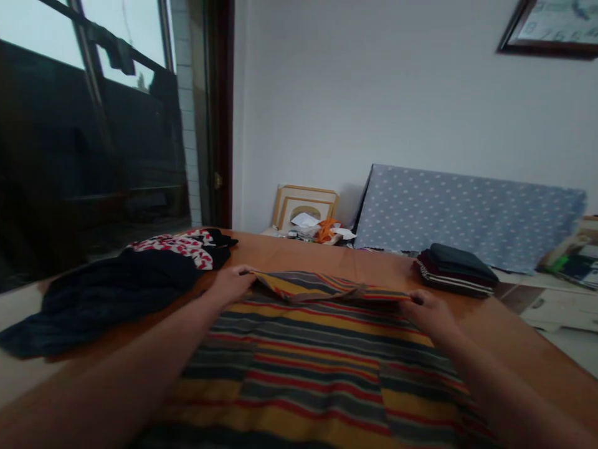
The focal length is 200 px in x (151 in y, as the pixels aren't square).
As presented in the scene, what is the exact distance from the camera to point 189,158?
1.374m

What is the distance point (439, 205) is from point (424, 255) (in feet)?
2.648

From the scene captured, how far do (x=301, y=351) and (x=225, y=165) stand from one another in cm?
135.4

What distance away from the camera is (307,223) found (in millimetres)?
1542

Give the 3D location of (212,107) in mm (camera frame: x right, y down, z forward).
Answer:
(-470, -853, 1167)

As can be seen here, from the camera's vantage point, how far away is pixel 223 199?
141.4 centimetres

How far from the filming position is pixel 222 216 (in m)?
1.455

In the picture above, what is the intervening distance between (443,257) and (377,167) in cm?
87.0

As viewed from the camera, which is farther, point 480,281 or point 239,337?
point 480,281

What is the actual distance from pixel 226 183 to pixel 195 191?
0.274 metres

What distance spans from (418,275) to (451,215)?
0.857 m

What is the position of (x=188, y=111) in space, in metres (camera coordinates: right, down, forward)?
(-0.639, -0.878, 1.253)

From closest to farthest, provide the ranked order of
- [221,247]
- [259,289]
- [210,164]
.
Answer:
1. [259,289]
2. [221,247]
3. [210,164]

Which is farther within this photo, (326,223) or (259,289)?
(326,223)

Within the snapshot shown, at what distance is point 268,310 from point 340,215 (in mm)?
1548

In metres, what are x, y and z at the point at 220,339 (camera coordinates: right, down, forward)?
(-0.143, 0.278, 0.364)

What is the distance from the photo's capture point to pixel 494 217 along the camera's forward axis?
122.6cm

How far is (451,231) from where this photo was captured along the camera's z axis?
51.22 inches

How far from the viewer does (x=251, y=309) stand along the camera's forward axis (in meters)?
0.440

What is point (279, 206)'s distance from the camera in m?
1.661

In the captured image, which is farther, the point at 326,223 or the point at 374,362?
the point at 326,223

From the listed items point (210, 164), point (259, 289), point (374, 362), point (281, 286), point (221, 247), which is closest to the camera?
point (374, 362)

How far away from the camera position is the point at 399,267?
747 mm
